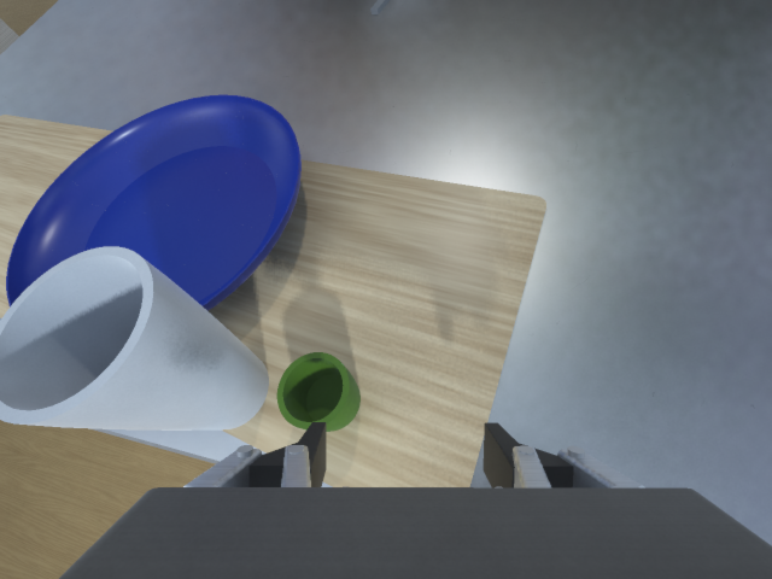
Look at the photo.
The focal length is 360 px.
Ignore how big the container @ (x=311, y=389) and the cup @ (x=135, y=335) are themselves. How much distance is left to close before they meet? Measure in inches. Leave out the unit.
0.7
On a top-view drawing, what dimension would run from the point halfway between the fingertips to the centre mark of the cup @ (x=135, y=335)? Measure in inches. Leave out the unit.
4.5
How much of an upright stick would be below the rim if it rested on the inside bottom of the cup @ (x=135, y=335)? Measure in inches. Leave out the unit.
3.9
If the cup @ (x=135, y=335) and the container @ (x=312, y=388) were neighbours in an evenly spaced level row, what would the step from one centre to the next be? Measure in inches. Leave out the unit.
2.5
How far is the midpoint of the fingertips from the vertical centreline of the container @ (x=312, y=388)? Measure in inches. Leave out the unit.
2.2
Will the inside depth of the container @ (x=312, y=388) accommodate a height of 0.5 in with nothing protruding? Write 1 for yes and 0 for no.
1
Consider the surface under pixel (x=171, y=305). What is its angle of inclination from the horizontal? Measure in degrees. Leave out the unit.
87
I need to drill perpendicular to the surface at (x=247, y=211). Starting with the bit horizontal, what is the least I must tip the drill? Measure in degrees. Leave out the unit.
90
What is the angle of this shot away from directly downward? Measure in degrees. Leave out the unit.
30
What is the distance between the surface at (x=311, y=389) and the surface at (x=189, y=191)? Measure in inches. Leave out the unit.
8.2
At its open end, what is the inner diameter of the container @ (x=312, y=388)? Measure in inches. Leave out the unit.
1.2
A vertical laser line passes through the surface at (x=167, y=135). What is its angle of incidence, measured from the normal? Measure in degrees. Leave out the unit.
36
